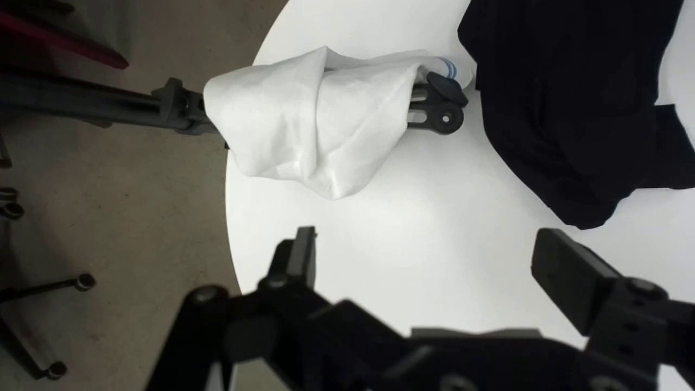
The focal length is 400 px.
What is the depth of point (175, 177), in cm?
144.8
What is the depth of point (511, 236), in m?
0.55
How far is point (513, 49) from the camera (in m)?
0.48
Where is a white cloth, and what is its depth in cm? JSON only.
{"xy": [307, 113], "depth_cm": 31.1}
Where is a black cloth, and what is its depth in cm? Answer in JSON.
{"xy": [568, 55], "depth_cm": 44.5}
